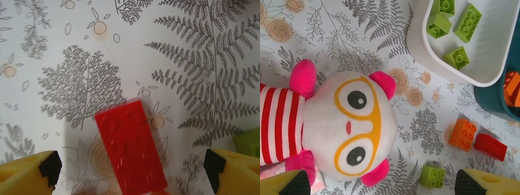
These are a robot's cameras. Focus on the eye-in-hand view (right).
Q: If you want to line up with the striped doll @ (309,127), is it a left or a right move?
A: left
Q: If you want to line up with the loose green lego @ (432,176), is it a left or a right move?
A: right
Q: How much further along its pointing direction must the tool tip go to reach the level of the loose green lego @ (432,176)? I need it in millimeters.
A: 183
